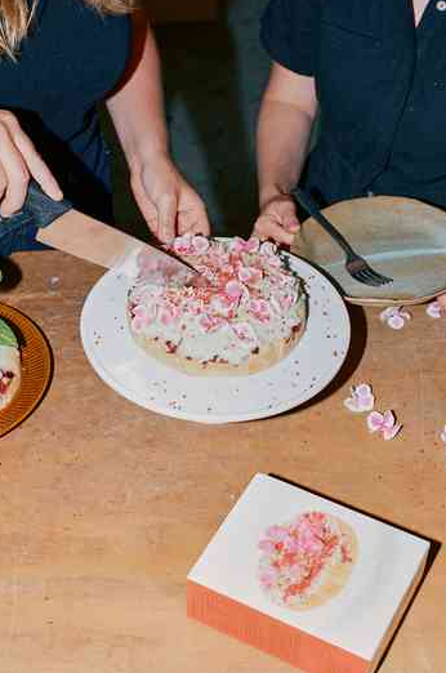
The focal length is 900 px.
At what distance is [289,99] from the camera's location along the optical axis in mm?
1724

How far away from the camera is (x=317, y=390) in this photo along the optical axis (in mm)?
1089

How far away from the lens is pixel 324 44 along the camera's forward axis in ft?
5.15

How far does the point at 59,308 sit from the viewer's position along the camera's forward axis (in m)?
1.30

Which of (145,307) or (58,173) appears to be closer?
(145,307)

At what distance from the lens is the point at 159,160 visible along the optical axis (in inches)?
59.9

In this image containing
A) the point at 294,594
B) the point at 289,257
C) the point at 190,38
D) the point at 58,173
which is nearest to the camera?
the point at 294,594

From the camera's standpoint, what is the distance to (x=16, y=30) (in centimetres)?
131

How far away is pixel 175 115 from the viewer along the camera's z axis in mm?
3587

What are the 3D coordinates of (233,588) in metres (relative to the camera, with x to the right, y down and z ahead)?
(0.01, 0.25, 0.89)

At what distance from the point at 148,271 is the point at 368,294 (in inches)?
12.5

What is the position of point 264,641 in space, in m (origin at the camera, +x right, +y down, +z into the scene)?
(0.04, 0.31, 0.90)

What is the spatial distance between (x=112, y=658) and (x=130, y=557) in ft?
0.40

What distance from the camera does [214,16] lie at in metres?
4.16

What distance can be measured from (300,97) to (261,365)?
788 mm

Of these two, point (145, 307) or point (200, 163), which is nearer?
point (145, 307)

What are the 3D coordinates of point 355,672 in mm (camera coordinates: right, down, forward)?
(126, 320, 855)

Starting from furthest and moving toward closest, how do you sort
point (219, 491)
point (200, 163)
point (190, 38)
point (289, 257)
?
1. point (190, 38)
2. point (200, 163)
3. point (289, 257)
4. point (219, 491)

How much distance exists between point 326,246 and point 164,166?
0.34 meters

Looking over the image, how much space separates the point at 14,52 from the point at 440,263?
0.72 metres

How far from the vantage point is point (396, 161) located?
5.36 feet

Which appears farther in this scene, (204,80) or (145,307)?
(204,80)

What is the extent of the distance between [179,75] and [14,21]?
2583 millimetres
